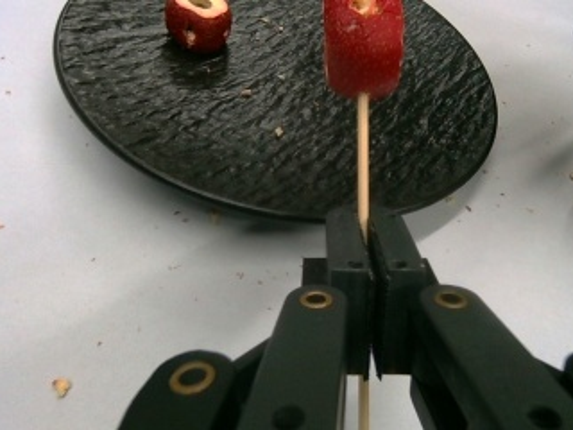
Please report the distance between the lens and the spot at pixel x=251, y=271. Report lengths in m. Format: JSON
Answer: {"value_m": 0.145}
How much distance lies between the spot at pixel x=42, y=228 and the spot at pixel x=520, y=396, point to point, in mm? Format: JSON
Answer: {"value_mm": 152}
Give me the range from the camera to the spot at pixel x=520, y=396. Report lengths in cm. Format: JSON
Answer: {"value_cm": 4.6}
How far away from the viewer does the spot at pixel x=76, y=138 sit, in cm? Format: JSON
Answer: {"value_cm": 16.8}
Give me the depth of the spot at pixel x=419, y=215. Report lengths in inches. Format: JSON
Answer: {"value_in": 6.7}
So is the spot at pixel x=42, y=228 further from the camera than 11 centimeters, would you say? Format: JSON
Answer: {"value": true}
